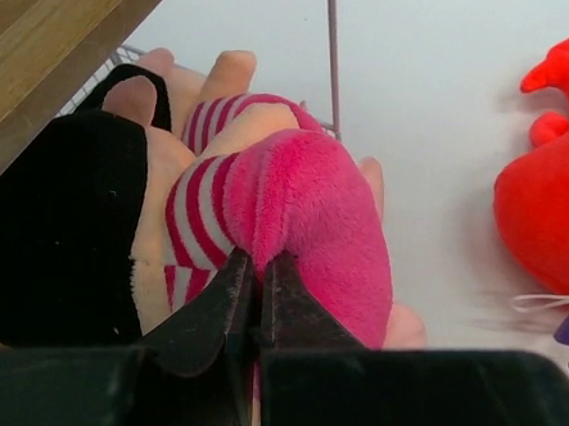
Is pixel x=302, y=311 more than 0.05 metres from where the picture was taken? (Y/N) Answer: Y
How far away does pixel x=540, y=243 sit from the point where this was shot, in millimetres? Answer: around 283 millimetres
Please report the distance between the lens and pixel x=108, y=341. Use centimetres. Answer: around 18 centimetres
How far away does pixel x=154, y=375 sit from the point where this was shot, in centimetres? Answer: around 4 centimetres
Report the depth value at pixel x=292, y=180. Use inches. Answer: around 5 inches
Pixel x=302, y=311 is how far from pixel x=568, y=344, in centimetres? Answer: around 24 centimetres
